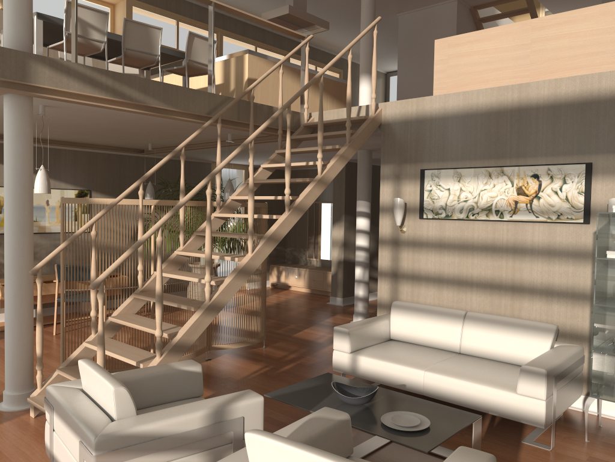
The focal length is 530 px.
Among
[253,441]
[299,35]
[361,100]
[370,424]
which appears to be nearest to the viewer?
[253,441]

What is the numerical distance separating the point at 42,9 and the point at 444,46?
5.81 meters

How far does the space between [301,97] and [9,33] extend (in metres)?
3.13

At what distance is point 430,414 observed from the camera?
3.38m

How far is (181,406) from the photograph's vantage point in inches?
106

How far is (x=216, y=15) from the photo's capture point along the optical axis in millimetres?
9529

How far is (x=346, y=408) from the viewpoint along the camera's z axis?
3.46 m

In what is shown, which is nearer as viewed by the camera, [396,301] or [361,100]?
[396,301]

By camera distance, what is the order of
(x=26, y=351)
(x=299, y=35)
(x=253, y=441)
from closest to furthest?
(x=253, y=441)
(x=26, y=351)
(x=299, y=35)

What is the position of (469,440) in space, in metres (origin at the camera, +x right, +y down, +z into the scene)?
(1.13, 1.45, 3.70)

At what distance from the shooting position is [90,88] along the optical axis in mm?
4306

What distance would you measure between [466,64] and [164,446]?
4312 mm

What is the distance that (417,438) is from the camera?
118 inches

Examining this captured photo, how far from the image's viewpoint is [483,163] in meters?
4.83

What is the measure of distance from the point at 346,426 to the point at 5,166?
3.22m

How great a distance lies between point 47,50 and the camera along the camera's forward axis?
5.31 m

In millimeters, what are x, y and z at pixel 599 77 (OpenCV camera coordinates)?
(2301, -1204, 4195)

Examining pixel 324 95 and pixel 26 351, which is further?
pixel 324 95

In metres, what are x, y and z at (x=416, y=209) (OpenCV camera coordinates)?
(1.08, -0.22, 5.30)

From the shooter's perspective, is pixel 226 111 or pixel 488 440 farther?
pixel 226 111

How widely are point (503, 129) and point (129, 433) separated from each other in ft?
12.7

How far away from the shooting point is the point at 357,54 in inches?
476

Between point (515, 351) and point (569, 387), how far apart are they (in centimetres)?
47
